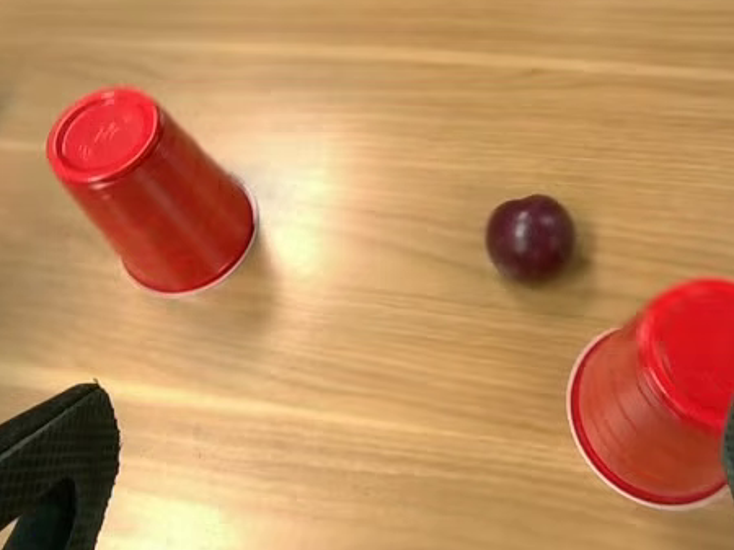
Give your best guess for how wide the dark purple ball is. Give it in mm. Reply in plain English.
Close to 51 mm.
